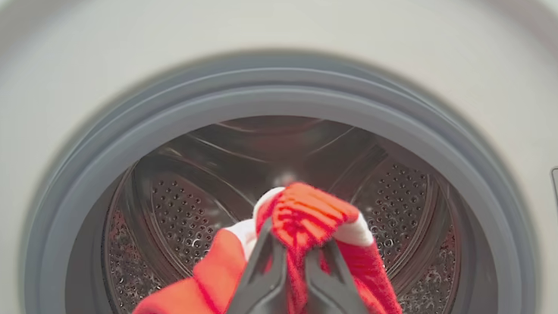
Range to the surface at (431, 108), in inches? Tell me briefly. The estimated depth of the surface at (431, 108) from the camera is 7.1 inches.
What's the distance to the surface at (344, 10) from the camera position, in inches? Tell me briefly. The depth of the surface at (344, 10) is 6.7 inches.
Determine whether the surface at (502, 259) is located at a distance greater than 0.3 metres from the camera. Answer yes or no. No
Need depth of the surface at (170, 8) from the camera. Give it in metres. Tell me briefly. The range from the camera to the surface at (170, 8) is 0.173 metres.
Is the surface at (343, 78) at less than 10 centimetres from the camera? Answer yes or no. No
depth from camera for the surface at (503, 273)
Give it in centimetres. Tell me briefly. In this image, the depth of the surface at (503, 273) is roughly 20.3 centimetres.
